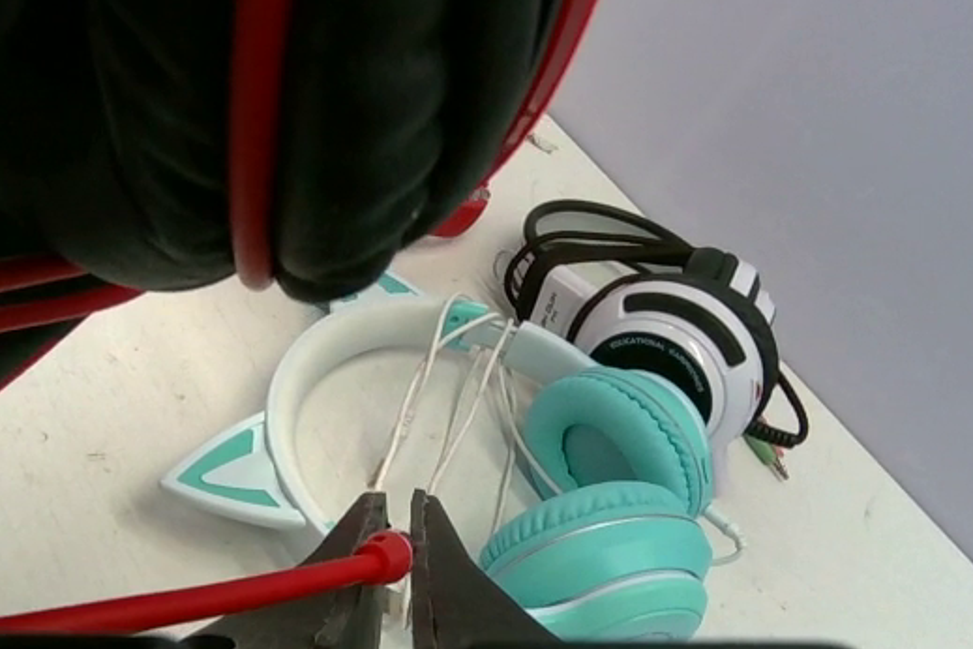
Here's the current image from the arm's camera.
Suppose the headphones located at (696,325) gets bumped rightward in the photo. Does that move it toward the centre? no
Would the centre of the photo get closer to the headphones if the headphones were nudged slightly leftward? yes
